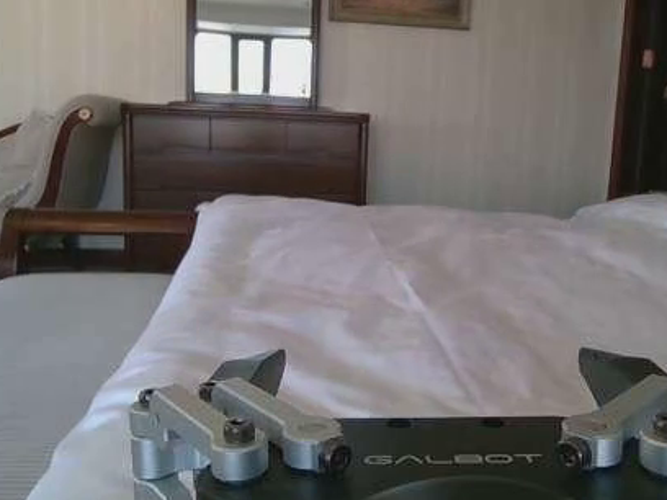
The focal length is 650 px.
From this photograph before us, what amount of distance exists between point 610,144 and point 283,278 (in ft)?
11.134

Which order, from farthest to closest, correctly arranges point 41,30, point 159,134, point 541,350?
point 41,30 > point 159,134 > point 541,350

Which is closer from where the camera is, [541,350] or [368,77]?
[541,350]

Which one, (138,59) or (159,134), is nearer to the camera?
(159,134)

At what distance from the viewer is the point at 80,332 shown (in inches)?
46.45

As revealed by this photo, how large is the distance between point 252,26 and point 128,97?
0.752 meters

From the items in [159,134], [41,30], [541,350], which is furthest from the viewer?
[41,30]

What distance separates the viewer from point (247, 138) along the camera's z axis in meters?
3.094

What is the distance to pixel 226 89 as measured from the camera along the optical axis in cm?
347.4

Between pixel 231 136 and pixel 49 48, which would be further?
pixel 49 48

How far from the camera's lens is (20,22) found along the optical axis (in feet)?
11.047

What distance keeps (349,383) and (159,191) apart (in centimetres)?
271.1

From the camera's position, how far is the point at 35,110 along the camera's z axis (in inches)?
132.35

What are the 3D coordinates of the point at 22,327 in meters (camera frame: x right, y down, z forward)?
(-0.544, 0.135, 1.201)

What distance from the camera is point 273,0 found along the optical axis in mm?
3400

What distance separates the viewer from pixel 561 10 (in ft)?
11.688

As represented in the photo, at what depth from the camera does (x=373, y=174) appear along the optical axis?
3663mm

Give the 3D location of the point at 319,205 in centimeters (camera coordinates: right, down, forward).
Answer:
(-3.0, -10.8, 153.9)

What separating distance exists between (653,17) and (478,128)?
118.9 cm

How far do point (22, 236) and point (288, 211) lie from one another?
0.688 m

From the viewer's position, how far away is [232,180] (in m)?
3.116

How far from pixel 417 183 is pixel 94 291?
2.508m

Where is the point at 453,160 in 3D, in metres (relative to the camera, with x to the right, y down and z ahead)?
(0.701, -0.519, 3.686)
